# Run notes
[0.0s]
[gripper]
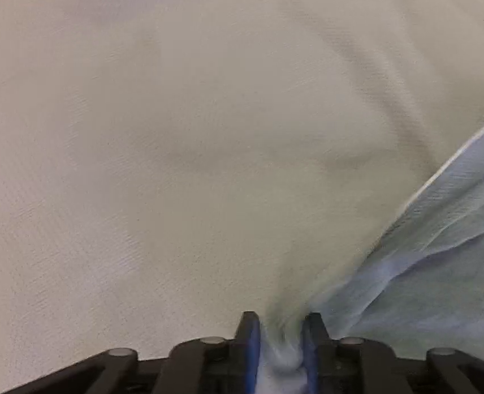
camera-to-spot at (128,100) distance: 20.5 centimetres
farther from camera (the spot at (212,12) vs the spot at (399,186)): The spot at (212,12)
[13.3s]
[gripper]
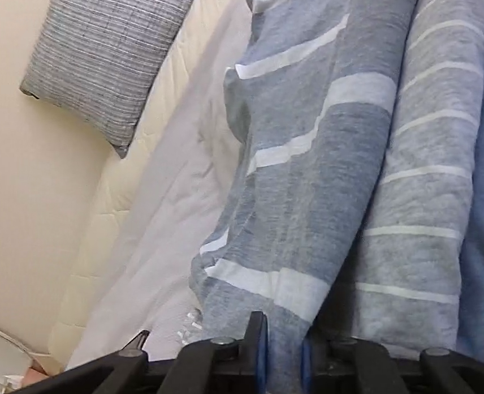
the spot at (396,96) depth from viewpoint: 13.7 centimetres
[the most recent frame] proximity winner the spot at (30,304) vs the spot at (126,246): The spot at (126,246)
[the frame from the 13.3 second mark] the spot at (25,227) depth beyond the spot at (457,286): 117.9 centimetres
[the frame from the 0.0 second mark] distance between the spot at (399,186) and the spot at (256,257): 7.3 centimetres
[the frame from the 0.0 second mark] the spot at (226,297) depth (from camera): 17.0 centimetres
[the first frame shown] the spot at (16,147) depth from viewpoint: 19.8 centimetres
